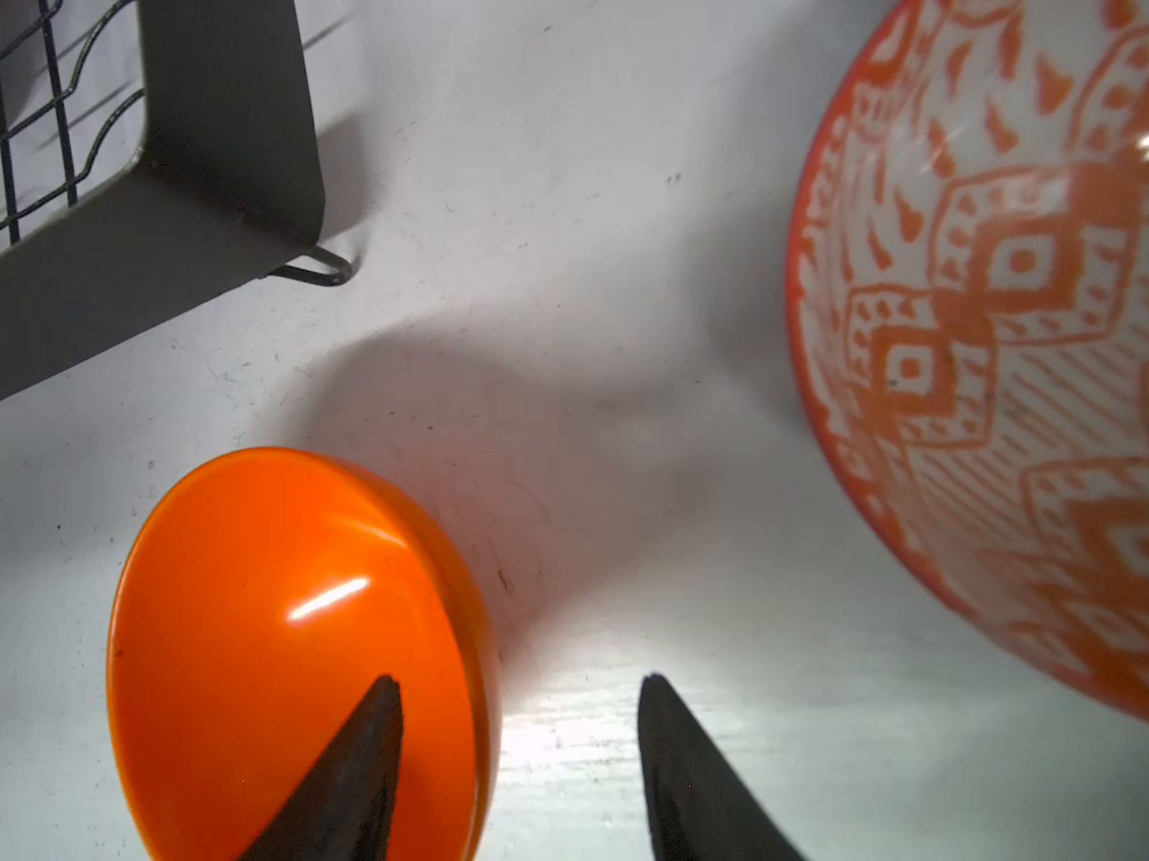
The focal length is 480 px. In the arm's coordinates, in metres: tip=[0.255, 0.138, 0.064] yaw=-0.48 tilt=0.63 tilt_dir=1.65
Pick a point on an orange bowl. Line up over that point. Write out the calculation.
Orange bowl: pixel (296, 584)
Going straight down, the gripper lands at: (581, 614)
Error right in the image ≈ -0.085 m
Error up in the image ≈ 0.008 m
Image right, in the arm's axes = (cos(yaw), sin(yaw)) = (cos(-0.48), sin(-0.48)) = (0.887, -0.462)
Image up, in the arm's axes = (-sin(yaw), cos(yaw)) = (0.462, 0.887)
Move = error right × image right + error up × image up = -0.085 × (0.887, -0.462) + 0.008 × (0.462, 0.887) = (-0.072, 0.046) m
Target = tip + move = (0.255, 0.138) + (-0.072, 0.046) = (0.183, 0.184) m
Distance to move = √((-0.072)² + 0.046²) = 0.085 m
Already lined up (within 0.02 m)? 0.085 ≥ 0.02, so no
